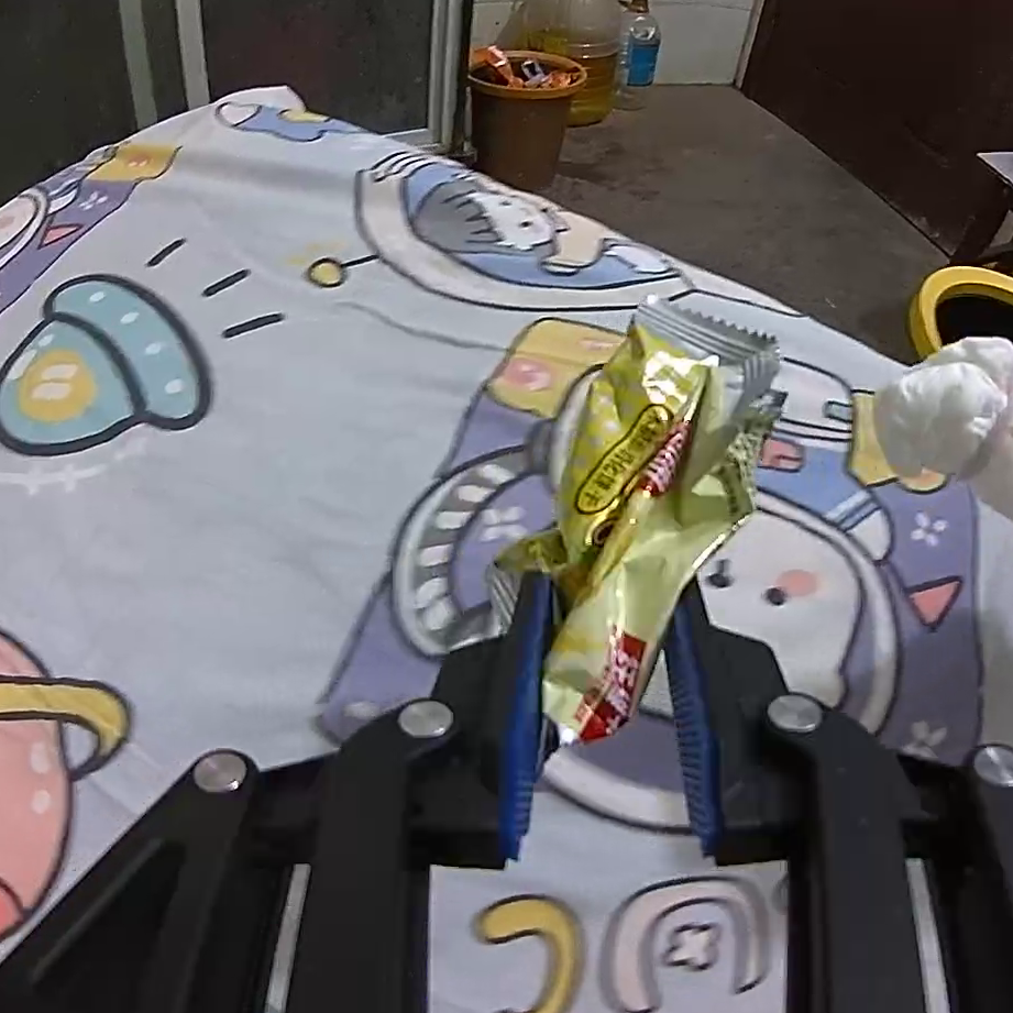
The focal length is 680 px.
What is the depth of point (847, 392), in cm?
37.1
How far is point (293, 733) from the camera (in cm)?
20.5
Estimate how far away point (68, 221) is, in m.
0.36
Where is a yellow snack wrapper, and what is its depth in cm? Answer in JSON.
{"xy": [680, 411], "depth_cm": 12.6}
